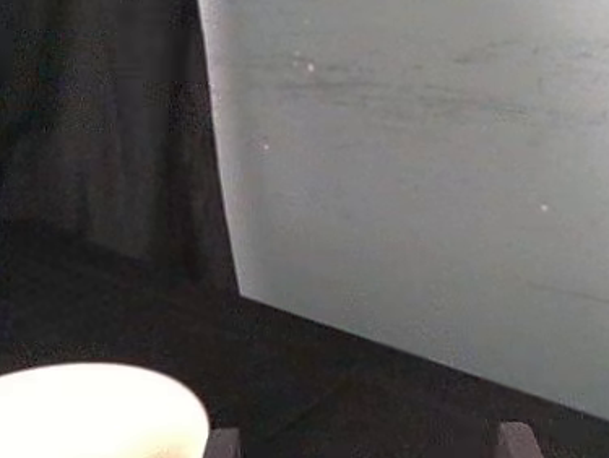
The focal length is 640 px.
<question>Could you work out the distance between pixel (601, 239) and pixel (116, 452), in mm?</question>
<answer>That's roughly 534 mm.</answer>
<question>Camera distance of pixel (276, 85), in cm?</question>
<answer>Estimated at 89.1 cm.</answer>
